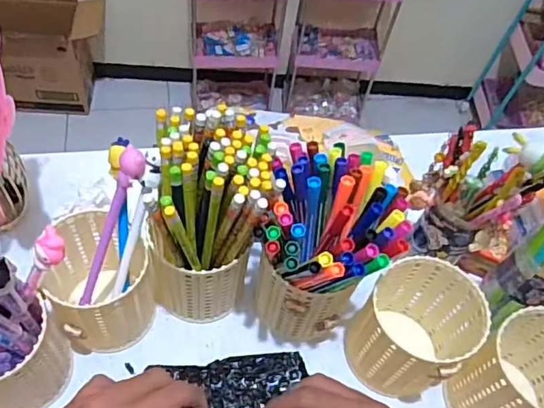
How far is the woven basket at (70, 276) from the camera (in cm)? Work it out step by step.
Edges: (99, 209), (99, 353)
Real size ~ 12.0 cm
Size in pixels = 353 - 209 = 144 px
Focal length ~ 520 px
Distance from the camera = focal length * real size / size in pixels = 520 * 12.0 / 144 = 43.3 cm
